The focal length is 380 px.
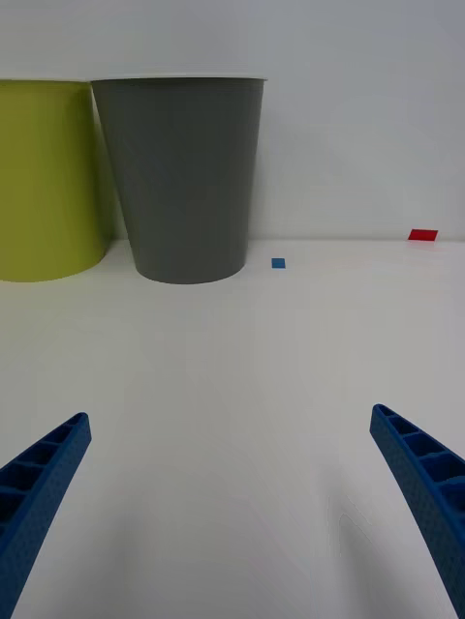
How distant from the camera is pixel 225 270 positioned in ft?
1.641

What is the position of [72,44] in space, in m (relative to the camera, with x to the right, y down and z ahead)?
(-0.214, -0.368, 0.514)

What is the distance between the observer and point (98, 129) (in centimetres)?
52.2

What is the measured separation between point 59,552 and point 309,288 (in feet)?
1.224

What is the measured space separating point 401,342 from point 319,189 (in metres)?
0.312

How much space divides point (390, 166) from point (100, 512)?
57.9 centimetres

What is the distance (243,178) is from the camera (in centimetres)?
45.7

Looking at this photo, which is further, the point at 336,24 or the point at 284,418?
the point at 336,24

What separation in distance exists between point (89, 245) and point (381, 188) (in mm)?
445

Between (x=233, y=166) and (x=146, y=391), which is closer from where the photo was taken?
(x=146, y=391)

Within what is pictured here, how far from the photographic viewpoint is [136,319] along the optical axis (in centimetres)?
41.3

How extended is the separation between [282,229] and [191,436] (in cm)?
43.9

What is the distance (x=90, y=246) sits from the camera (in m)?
0.535

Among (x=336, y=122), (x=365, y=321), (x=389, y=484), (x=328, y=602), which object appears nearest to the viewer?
(x=328, y=602)

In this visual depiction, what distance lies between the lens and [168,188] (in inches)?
16.58

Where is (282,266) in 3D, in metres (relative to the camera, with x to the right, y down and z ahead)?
(0.076, -0.065, 0.542)

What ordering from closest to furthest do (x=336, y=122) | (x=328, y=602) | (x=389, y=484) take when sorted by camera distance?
(x=328, y=602), (x=389, y=484), (x=336, y=122)

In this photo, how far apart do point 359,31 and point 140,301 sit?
45.2 centimetres

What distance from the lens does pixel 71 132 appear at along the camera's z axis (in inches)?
17.50

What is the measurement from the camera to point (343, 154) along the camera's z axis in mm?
560

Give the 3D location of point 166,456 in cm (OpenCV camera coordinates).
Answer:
(-4.2, 9.6, 25.3)

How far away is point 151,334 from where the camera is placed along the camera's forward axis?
1.269ft

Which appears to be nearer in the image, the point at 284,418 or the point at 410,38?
the point at 284,418
